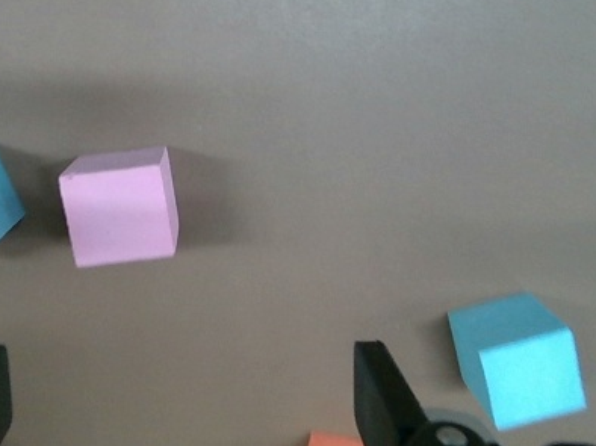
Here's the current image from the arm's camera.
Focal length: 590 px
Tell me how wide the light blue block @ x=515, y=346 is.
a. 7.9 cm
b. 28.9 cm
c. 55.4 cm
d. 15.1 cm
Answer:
a
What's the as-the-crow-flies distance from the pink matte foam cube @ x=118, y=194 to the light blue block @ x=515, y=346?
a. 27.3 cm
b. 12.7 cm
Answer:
a
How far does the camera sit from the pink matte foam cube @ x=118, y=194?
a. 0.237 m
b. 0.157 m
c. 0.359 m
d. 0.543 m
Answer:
c
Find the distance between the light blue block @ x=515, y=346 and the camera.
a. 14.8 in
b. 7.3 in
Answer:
a
